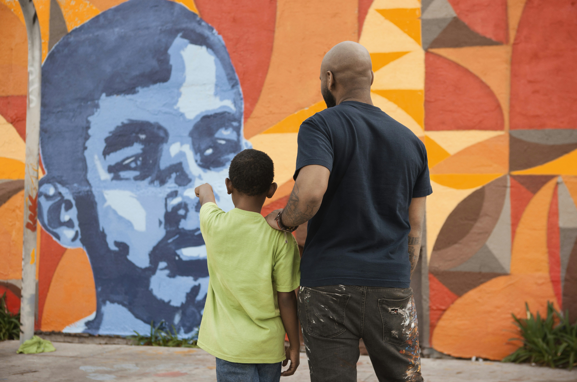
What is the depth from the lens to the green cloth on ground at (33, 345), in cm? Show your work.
Edge pixels: (16, 351), (55, 348)
Real span across the view ≈ 34.2 cm
Apparent span = √((55 - 16)² + (351 - 348)²) = 39 px
Focal length ≈ 450 px
Distance = focal length × real span / apparent span = 450 × 34.2 / 39 = 394.6 cm
